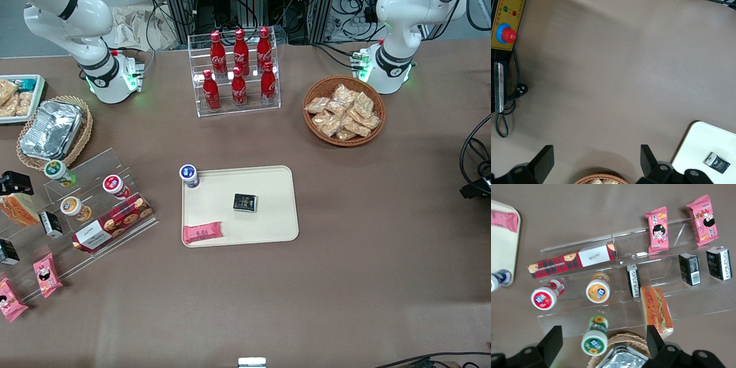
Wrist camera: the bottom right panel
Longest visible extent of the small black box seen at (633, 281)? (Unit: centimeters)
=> 8.3 cm
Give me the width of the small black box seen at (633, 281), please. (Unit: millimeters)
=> 28 mm
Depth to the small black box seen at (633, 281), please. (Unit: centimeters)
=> 35.9 cm
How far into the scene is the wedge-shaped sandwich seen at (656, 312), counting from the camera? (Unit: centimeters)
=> 29.6 cm
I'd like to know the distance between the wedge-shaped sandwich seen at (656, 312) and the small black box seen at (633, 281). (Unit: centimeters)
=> 9.7 cm
